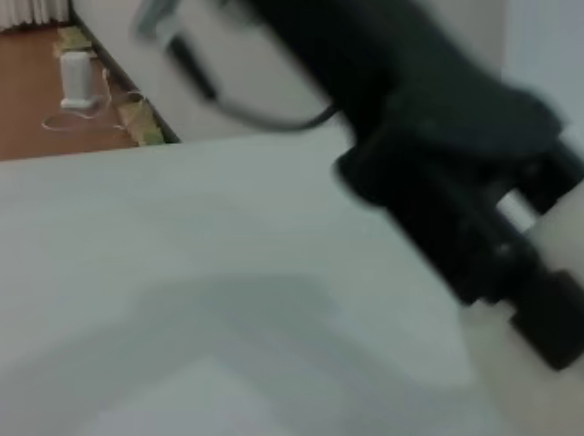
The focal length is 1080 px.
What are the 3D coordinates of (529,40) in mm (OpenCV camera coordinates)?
(164, -123, 752)

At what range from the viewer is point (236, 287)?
1.775 ft

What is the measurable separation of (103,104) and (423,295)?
7.799 ft

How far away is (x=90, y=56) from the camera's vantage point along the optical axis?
299.6 cm

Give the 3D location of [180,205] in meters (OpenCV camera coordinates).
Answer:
(-0.065, -0.007, 0.635)

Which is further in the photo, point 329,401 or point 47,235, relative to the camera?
point 47,235

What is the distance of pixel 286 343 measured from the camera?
0.492m

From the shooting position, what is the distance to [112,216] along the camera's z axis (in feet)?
2.025

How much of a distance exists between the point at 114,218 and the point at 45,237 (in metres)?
0.043

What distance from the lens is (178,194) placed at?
0.650 metres

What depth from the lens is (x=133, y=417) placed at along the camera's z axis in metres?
0.436

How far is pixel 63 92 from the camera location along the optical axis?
289.9 cm

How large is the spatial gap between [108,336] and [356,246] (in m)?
0.155

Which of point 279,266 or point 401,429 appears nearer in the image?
point 401,429

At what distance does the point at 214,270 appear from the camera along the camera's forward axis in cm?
55.7

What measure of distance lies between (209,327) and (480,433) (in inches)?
5.57

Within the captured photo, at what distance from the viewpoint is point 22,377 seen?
0.464m

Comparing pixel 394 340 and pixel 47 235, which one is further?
pixel 47 235

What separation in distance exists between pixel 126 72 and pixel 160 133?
1.094 feet

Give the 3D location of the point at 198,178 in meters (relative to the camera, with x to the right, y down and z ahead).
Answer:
(-0.057, -0.024, 0.675)

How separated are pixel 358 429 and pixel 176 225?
216mm
